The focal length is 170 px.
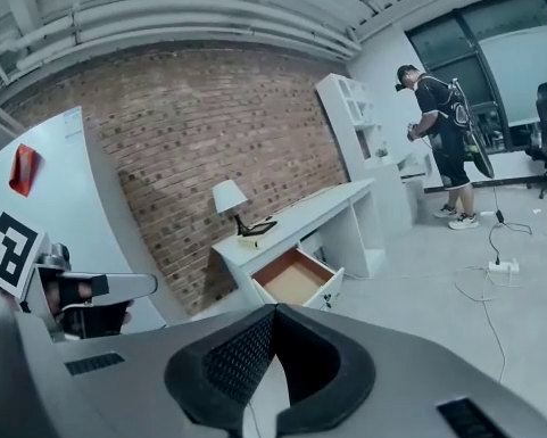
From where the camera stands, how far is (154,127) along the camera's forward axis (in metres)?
0.974

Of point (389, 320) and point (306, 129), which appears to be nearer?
point (389, 320)

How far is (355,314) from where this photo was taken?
0.994 m

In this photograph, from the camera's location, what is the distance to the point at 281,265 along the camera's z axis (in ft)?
2.935

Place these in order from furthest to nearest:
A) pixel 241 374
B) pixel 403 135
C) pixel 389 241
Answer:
pixel 403 135, pixel 389 241, pixel 241 374

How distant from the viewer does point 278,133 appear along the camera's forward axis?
58.80 inches

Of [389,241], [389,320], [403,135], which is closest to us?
[389,320]

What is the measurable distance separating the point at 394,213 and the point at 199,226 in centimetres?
189.1

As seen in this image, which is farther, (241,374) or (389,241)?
(389,241)

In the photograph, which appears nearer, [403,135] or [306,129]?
[306,129]

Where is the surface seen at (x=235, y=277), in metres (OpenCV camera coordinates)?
(-0.241, 0.370, 1.060)

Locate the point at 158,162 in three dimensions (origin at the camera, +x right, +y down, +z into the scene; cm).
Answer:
(-76.5, -37.5, 100.3)

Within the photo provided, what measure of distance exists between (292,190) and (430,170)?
1.464 m

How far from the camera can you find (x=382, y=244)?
1359mm

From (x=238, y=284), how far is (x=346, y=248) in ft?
2.888

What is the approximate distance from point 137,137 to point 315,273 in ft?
4.580

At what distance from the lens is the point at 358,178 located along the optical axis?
6.036 feet

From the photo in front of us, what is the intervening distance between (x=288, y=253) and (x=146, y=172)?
40.49 inches

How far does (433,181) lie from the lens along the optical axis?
1990 millimetres

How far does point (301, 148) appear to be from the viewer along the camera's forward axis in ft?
5.364

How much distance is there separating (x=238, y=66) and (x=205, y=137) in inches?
33.18

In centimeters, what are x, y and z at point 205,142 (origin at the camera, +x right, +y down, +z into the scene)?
(-50.4, -55.8, 116.5)

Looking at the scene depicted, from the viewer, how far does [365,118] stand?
1847 mm
